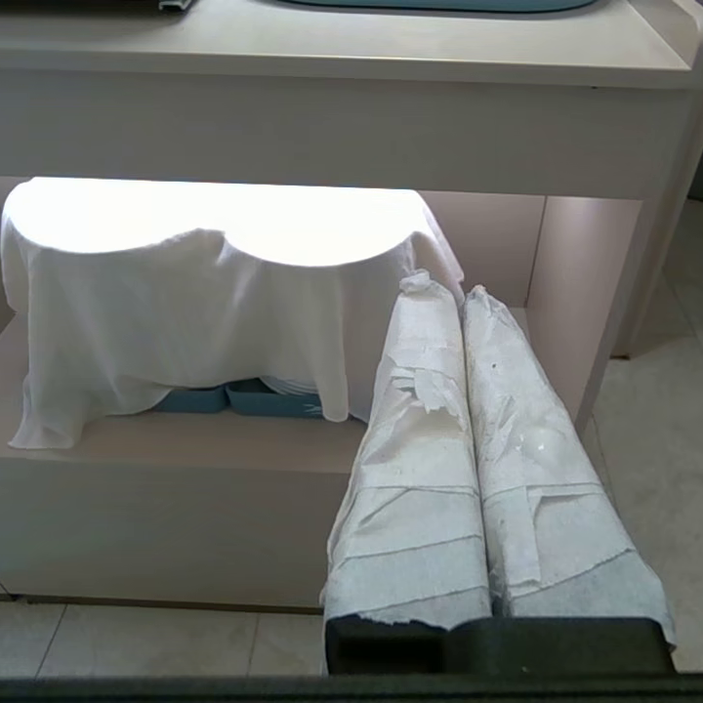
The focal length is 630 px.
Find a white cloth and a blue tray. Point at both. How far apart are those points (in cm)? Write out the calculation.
White cloth: pixel (190, 284), depth ≈ 75.5 cm
Blue tray: pixel (186, 398), depth ≈ 86.0 cm
Difference in the image plane ≈ 15.0 cm
Depth difference = 86.0 - 75.5 = 10.5 cm
Total distance = √(difference in the image plane² + depth difference²) = √(15.0² + 10.5²) = 18.3 cm
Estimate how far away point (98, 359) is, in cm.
80.1
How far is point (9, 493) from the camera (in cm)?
86.7
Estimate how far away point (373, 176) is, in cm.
53.3
